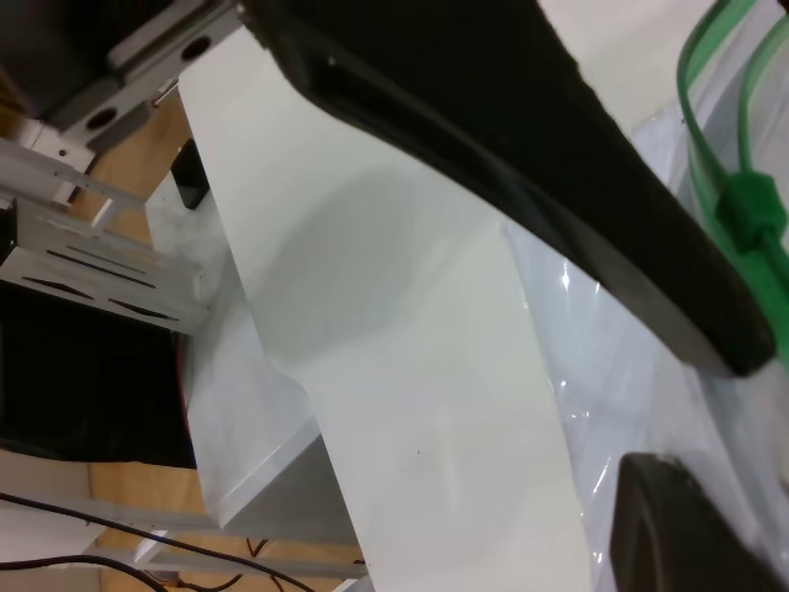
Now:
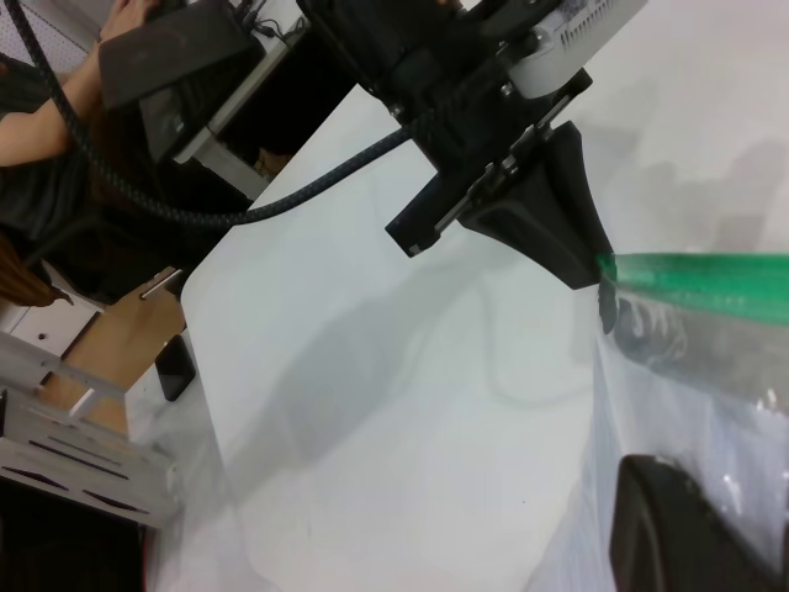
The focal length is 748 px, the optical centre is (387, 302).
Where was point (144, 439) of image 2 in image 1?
[168, 248]
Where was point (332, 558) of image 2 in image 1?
[353, 354]
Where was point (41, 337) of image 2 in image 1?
[62, 153]
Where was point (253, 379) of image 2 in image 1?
[261, 170]
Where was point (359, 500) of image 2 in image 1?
[380, 293]
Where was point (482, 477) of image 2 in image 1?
[518, 263]
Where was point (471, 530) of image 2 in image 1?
[505, 320]
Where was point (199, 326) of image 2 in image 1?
[200, 116]
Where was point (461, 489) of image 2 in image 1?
[494, 276]
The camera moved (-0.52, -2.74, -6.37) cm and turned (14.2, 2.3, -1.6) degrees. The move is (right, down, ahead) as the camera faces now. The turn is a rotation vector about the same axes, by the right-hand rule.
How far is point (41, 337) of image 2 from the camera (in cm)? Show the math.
In image 1: (62, 153)
Lens distortion: small
Without the rotation = (62, 153) rotated by (-14.2, -2.3, 1.6) degrees = (34, 330)
Parallax in x = 34 - 41 = -7 px, too small to triangulate
Depth by eye ≈ 339.9 cm
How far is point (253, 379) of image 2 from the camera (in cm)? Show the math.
In image 1: (261, 170)
Lens distortion: small
Without the rotation = (261, 170) rotated by (-14.2, -2.3, 1.6) degrees = (233, 353)
Parallax in y = 353 - 379 = -26 px
Pixels from centre = 353 - 302 = 51 px
Depth = (focal length * move down - pixels from centre * move ahead) / parallax = (748 * (-2.74) - 51 * (-6.37)) / (-26) = (-2049.52 - (-324.87)) / (-26) = -1724.65 / (-26) = 66.3 cm
